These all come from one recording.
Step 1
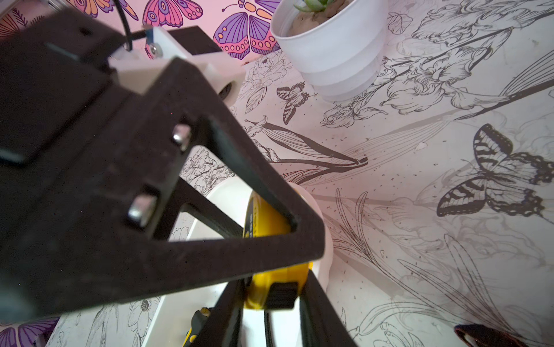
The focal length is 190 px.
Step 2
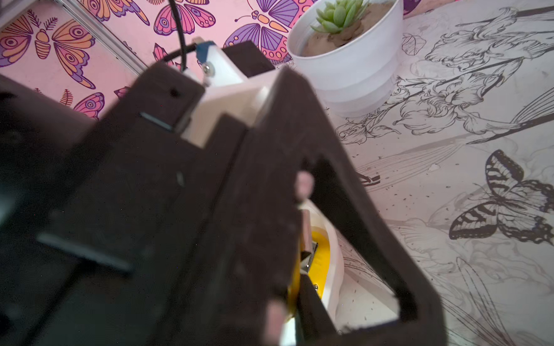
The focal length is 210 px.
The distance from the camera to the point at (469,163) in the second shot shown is two hundred ten millimetres.
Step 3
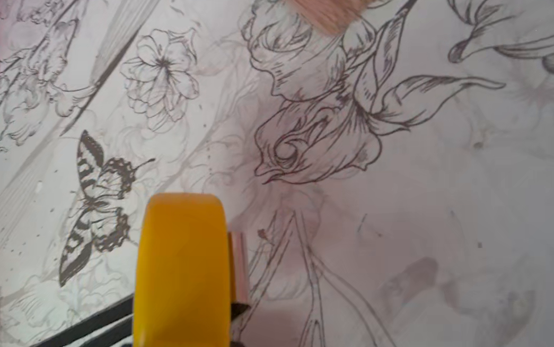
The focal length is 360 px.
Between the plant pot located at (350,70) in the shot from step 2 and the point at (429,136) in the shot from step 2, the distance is one hundred thirteen millimetres.
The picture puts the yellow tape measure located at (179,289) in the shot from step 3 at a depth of seventy-seven millimetres.
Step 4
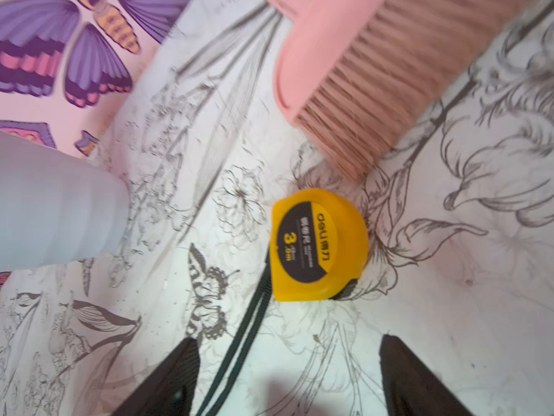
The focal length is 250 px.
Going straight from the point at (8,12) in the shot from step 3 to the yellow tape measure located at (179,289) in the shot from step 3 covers three hundred thirty-seven millimetres.
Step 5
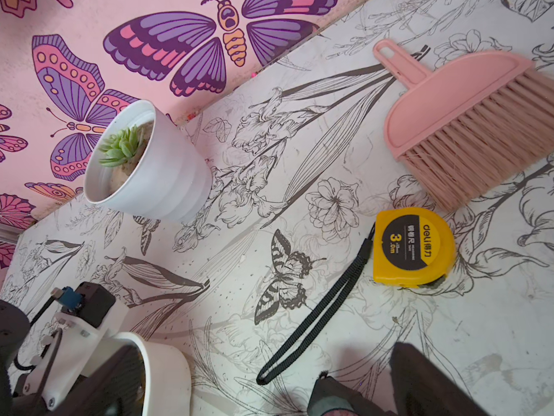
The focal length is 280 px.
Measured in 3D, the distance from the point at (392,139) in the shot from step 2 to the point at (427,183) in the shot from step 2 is sixty-five millimetres.
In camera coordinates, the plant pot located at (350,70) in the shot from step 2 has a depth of two hundred twenty-seven millimetres.
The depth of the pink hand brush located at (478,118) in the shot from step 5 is two hundred thirty-six millimetres.
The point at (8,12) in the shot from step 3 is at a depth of two hundred seventy-two millimetres.
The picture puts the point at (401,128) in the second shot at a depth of two hundred sixty-three millimetres.
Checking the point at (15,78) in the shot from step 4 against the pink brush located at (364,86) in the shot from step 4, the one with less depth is the pink brush located at (364,86) in the shot from step 4.
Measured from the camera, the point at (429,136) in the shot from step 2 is two hundred forty-one millimetres away.
